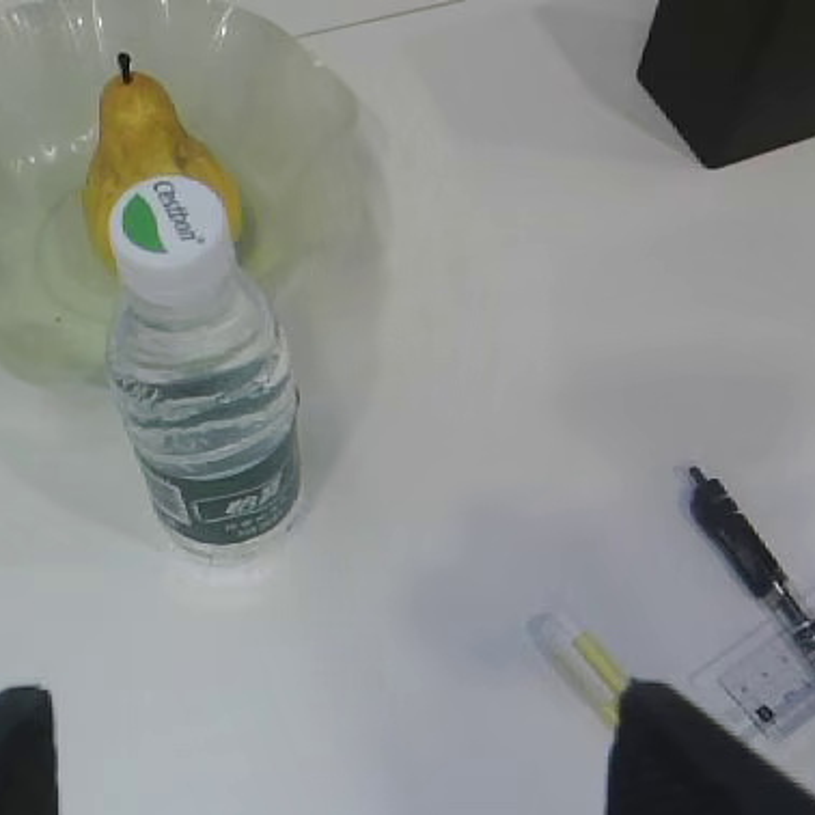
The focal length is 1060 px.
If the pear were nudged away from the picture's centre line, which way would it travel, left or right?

Left.

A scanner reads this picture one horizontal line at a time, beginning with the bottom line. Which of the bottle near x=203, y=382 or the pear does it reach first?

The bottle.

